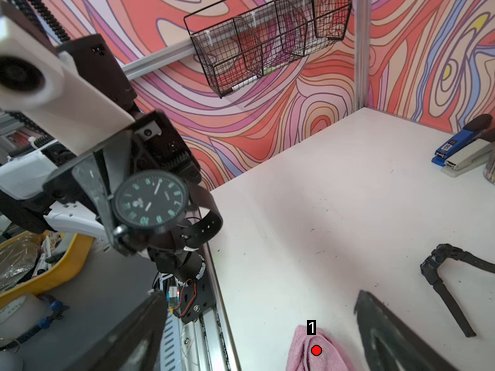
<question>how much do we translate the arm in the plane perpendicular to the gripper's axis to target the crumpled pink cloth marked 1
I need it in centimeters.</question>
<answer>Needs 7.5 cm right and 24.0 cm down to point at the crumpled pink cloth marked 1.</answer>
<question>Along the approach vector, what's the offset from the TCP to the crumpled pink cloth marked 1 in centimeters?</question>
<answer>10.5 cm more.</answer>
